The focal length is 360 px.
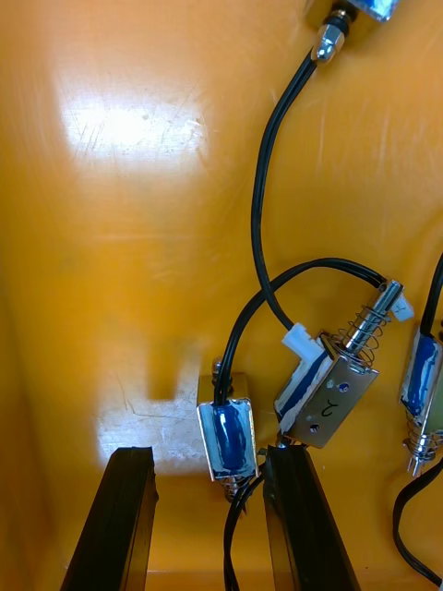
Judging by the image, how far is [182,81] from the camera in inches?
3.50

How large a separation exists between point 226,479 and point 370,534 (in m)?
0.07

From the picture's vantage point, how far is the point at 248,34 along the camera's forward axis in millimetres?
86

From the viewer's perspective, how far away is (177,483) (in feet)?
0.42

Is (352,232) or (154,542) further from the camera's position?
(154,542)

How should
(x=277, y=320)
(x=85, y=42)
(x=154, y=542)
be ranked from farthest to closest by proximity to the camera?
(x=154, y=542), (x=277, y=320), (x=85, y=42)

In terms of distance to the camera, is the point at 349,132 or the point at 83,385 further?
the point at 83,385

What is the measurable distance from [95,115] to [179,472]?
116mm

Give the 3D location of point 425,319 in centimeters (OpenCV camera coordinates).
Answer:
(6.3, 1.0, 10.6)

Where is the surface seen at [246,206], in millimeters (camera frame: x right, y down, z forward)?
(9, -22, 98)

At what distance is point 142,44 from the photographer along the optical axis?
8.7 cm

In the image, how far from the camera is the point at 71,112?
9.1cm

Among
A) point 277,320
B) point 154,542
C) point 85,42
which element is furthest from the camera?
point 154,542

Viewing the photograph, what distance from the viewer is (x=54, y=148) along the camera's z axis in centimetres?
9.4

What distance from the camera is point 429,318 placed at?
105 mm

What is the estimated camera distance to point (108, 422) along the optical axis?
0.12 meters

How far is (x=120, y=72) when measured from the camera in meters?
0.09

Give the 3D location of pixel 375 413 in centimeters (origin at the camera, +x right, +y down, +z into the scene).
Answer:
(5.4, 4.2, 11.9)

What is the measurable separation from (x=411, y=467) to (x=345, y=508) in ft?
0.10

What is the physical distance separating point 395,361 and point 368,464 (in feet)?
0.13

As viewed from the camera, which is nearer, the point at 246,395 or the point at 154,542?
the point at 246,395

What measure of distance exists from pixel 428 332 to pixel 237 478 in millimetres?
72
